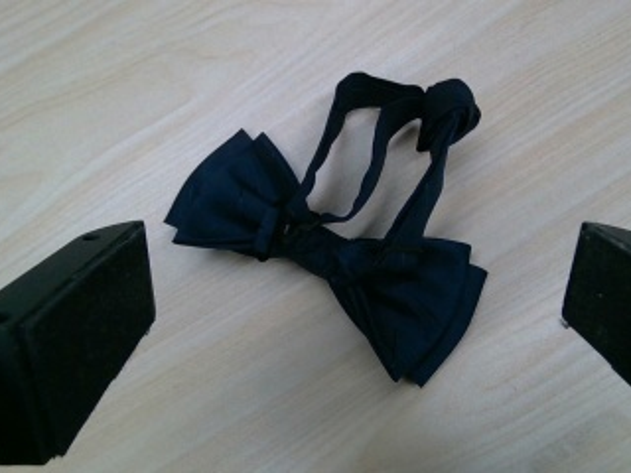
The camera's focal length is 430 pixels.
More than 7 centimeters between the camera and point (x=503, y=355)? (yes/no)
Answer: Yes
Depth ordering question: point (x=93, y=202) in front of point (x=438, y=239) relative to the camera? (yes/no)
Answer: No
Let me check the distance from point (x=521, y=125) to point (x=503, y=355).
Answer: About 9.0 centimeters.
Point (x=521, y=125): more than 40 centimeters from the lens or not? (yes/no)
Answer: No
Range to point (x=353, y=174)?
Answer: Point (x=353, y=174) sits about 16.9 centimeters away.
